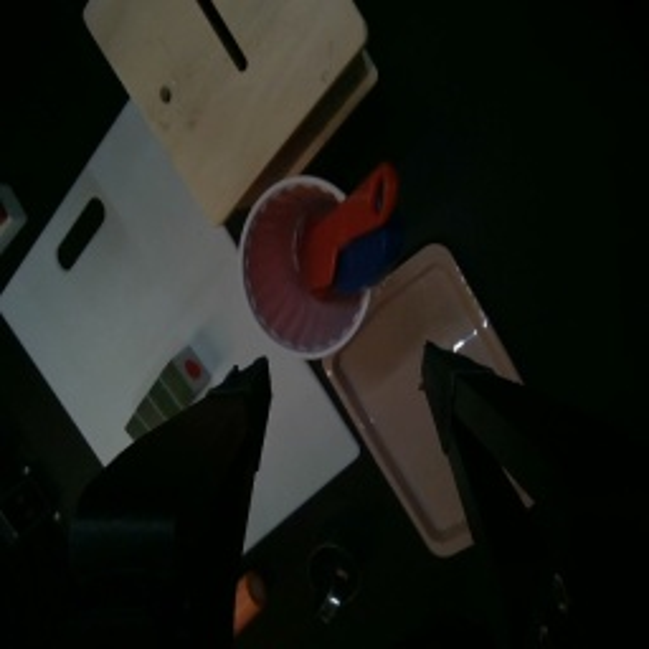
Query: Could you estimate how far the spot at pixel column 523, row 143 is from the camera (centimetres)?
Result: About 33.4 cm from the camera.
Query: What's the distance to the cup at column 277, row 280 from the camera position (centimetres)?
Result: The depth is 34.2 cm.
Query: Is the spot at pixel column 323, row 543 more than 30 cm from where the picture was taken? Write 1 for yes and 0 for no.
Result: 1
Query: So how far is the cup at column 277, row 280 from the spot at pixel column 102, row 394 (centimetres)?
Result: 25.8 cm or so.
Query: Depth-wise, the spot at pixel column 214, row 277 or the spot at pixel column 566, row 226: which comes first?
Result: The spot at pixel column 566, row 226 is closer to the camera.
